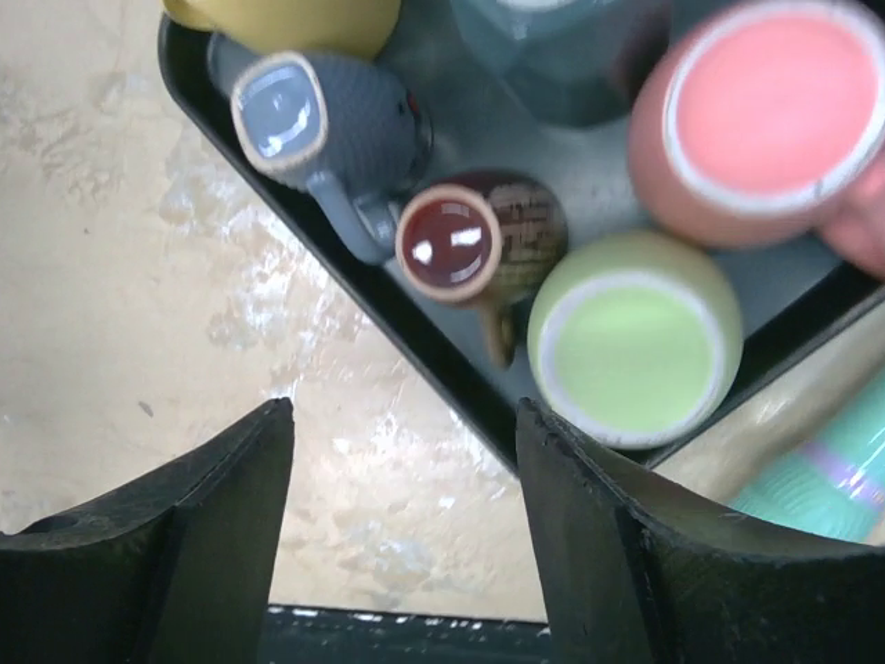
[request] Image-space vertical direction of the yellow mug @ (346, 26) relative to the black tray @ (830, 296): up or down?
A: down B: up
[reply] B
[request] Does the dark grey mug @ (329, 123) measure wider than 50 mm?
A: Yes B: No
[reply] A
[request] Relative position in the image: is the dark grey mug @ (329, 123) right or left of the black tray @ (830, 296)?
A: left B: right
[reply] A
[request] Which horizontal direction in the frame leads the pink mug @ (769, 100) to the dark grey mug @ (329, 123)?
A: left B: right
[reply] A
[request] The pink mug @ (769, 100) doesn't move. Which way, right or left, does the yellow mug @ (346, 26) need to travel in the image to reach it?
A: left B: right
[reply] B
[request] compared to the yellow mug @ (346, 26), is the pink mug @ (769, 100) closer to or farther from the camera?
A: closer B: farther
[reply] A
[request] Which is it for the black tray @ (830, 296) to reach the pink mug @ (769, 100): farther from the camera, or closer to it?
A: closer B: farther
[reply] A
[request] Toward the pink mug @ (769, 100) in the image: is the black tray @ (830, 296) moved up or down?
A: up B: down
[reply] A
